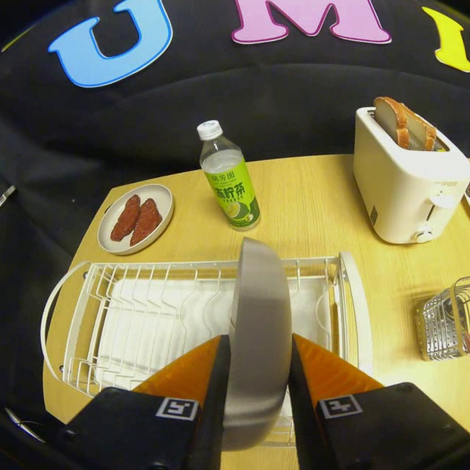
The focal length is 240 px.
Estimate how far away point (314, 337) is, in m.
0.27
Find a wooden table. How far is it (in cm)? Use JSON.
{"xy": [326, 204], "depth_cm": 41.1}
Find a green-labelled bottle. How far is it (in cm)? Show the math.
Location: (229, 179)
Opposite edges: (209, 183), (246, 165)
Apparent size = √((246 - 209)² + (183 - 165)²) = 41 px
True size ≈ 5.5 cm
Depth = focal length × true size / apparent size = 240 × 5.5 / 41 = 32.2 cm
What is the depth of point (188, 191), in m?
0.50
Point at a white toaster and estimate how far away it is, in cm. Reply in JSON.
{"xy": [410, 179], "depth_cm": 22.0}
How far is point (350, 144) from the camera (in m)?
0.53
